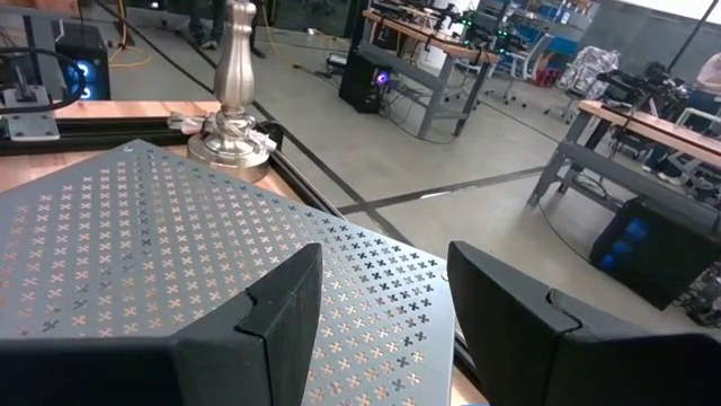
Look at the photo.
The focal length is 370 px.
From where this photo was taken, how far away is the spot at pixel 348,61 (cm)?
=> About 351.0 cm
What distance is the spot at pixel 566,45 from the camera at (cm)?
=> About 521.7 cm
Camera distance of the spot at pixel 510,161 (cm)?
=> About 344.4 cm
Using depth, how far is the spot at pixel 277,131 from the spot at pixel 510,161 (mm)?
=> About 3185 mm
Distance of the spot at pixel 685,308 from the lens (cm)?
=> About 221.7 cm
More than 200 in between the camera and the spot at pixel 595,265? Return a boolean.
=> False
